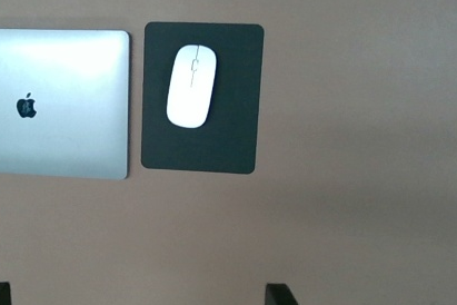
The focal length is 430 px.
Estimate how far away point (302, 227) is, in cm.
62.3
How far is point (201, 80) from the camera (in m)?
0.59
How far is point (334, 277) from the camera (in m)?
0.63
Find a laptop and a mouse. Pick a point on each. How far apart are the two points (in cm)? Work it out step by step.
Laptop: pixel (29, 101), depth ≈ 62.9 cm
Mouse: pixel (195, 65), depth ≈ 59.1 cm
Gap in the image plane ≈ 24.4 cm
Depth gap = 62.9 - 59.1 = 3.8 cm
Distance = sqrt(gap in the image plane^2 + depth gap^2) = sqrt(24.4^2 + 3.8^2) = 24.7 cm
